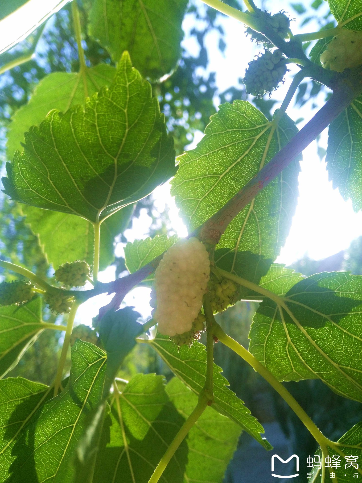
Operator: How long would the unripe green mulberry at (180, 286) be if I held it up to a ruler? Report lengths in cm.
Robot: ~2.3 cm
Operator: which of the unripe green mulberry at (180, 286) and the backlit leaf at (232, 171) does the camera see from farther away
Robot: The backlit leaf
Operator: The length of the leaf stem at (272, 382) is what? Report lengths in cm.
Robot: ~4.2 cm
Operator: From this photo, how wide is the leaf stem at (272, 382)? Report lengths in cm.
Robot: ~0.2 cm
Operator: What width must the gripper clear to close on the green mulberry cluster at (265, 73)? Report lengths in cm.
Robot: ~0.9 cm
